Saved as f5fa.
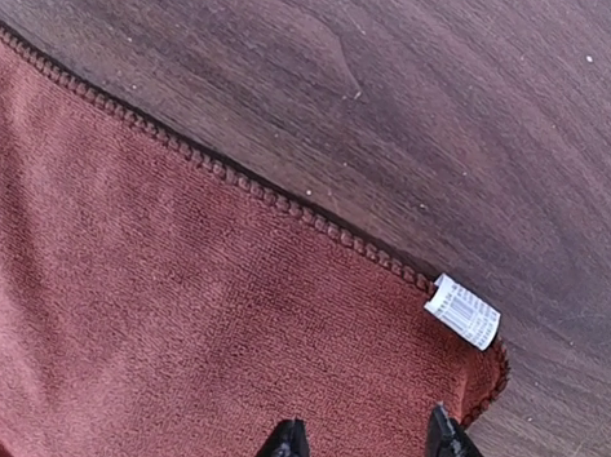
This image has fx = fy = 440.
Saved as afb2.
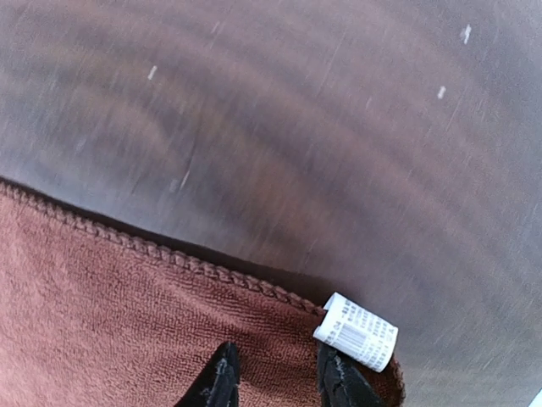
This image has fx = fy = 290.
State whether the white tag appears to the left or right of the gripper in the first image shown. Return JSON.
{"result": "right"}
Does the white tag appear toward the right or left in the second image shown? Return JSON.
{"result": "right"}
